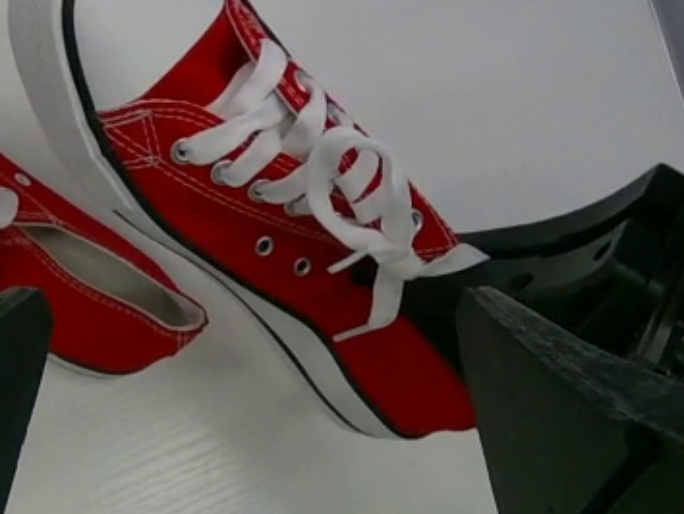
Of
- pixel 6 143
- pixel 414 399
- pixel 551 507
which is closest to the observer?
pixel 551 507

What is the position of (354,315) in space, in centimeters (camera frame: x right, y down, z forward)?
(0.4, 2.2, 29.7)

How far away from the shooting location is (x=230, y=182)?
0.25 metres

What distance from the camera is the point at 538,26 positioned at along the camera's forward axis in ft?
1.88

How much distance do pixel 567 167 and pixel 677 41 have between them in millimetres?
213

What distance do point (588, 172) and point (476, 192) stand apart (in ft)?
0.37

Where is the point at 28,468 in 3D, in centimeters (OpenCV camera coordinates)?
(-15.4, 10.3, 36.2)

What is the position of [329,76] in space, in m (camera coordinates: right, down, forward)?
(-0.009, -0.114, 0.473)

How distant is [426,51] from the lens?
1.690ft

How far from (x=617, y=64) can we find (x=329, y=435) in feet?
1.25

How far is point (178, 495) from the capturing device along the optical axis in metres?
0.40

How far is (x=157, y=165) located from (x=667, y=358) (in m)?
0.17

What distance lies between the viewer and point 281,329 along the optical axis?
12.26 inches

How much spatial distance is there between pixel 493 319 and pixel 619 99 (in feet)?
1.75

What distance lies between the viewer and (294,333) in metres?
0.31

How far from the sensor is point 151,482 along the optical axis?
0.39 meters

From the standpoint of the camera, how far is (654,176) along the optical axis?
0.25m

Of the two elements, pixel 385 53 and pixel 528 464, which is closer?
pixel 528 464

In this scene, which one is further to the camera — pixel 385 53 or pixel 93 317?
pixel 385 53

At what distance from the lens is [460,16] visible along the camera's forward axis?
1.753ft

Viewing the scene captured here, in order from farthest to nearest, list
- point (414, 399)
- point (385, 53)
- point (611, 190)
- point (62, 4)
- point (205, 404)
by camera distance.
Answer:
point (611, 190) > point (385, 53) > point (205, 404) > point (414, 399) > point (62, 4)

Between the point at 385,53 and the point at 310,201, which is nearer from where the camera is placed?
the point at 310,201

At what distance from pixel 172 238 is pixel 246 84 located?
6.1 cm
